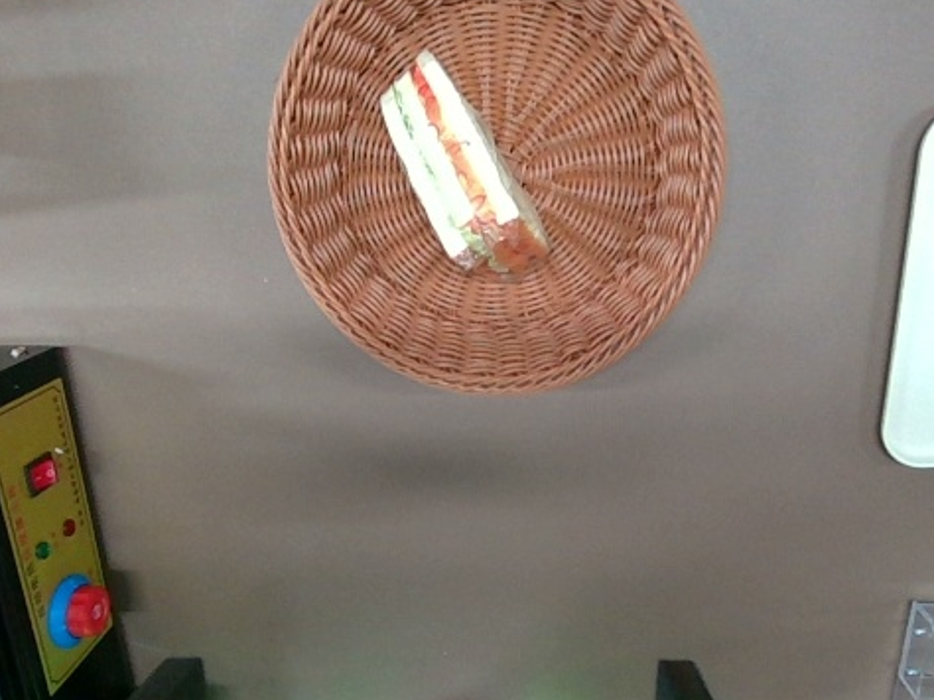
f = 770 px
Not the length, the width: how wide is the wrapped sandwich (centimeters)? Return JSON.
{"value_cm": 5.5}
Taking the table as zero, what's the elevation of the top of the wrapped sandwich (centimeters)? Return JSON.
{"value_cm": 13.1}
